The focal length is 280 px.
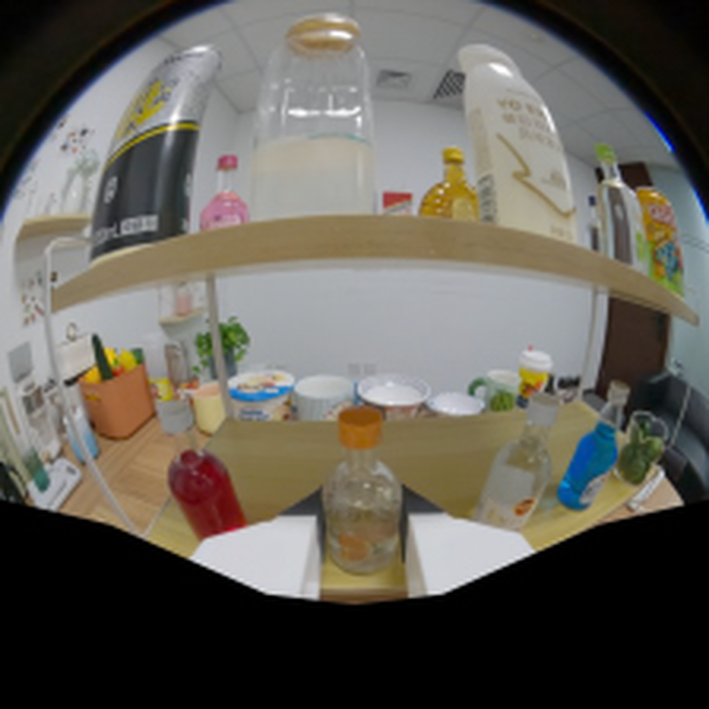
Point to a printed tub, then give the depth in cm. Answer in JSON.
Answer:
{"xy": [261, 394], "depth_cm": 48.7}

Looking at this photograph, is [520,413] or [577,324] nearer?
[520,413]

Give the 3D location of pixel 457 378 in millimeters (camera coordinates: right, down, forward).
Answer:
(805, 171, 2065)

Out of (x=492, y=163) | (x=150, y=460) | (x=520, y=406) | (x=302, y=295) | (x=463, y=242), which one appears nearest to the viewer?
(x=463, y=242)

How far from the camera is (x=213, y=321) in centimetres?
26.1

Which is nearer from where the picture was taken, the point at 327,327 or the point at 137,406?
the point at 137,406

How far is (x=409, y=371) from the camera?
6.717 ft

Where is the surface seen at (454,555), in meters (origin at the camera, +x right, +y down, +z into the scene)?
(0.029, 0.058, 0.061)

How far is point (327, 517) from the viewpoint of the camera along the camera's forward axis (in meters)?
0.11

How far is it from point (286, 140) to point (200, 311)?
1.45m

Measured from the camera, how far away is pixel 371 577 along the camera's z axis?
0.388 feet

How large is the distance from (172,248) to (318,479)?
0.642 ft

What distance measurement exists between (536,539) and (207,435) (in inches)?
23.64

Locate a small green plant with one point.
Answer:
[226,343]

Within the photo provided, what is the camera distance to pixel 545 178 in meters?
0.07

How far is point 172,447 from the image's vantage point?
46.0 centimetres

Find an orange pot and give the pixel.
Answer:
(115, 400)

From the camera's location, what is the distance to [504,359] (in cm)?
202.3

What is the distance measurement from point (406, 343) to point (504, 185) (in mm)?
1921

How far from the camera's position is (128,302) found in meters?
0.83
